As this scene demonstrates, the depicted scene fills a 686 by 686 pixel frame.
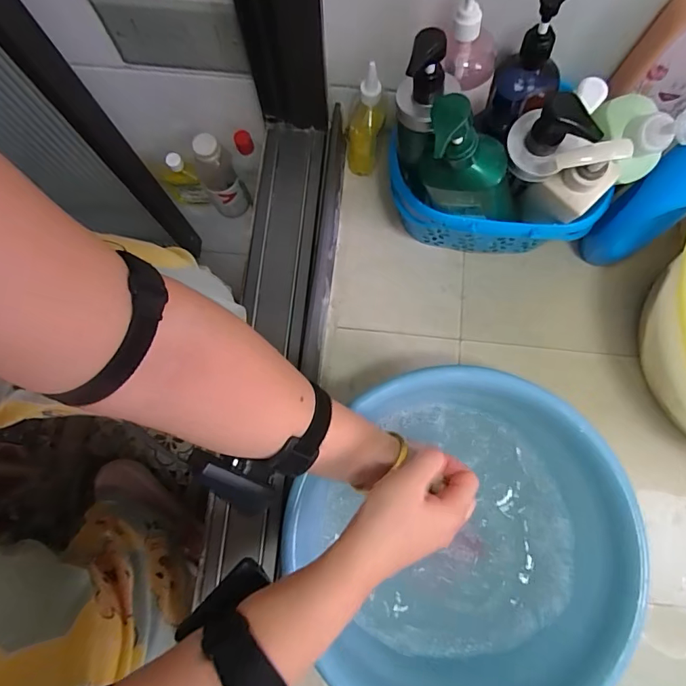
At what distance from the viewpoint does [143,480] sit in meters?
0.714

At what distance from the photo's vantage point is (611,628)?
43.2 cm

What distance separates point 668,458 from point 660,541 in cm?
10.3

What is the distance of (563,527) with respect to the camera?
0.504m

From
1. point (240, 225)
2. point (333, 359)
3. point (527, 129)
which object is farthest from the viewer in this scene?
point (240, 225)

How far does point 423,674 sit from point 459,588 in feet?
0.301

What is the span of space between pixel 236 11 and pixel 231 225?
407mm

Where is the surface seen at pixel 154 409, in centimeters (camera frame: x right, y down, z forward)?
(-11.0, 3.9, 26.1)

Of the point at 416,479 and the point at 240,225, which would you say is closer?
the point at 416,479

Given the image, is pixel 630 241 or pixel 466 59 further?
pixel 630 241

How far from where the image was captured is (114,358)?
0.752 ft

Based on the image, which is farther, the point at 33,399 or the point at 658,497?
the point at 658,497

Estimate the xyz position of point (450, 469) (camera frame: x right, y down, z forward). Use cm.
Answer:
(8.8, 10.4, 36.9)

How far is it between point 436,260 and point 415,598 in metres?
0.417

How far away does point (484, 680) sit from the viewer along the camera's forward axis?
17.57 inches

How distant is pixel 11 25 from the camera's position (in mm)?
359

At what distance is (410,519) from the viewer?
1.042 ft

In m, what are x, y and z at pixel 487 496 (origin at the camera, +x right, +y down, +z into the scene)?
(0.166, 0.176, 0.516)

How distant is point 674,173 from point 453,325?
28.1 centimetres

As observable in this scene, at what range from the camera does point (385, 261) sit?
607mm

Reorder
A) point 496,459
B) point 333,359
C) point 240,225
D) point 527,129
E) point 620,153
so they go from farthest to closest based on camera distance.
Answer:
1. point 240,225
2. point 333,359
3. point 496,459
4. point 527,129
5. point 620,153

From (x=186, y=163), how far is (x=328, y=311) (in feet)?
1.247

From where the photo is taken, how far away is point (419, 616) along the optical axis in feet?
1.640
